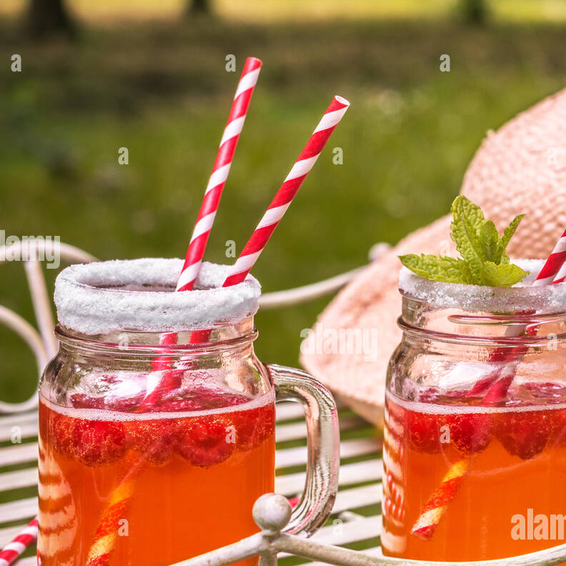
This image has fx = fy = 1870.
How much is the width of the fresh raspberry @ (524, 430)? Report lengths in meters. about 0.02 meters
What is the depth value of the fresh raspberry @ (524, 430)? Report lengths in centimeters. about 65 centimeters
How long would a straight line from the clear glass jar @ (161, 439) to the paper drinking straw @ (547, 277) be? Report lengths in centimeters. about 15 centimeters
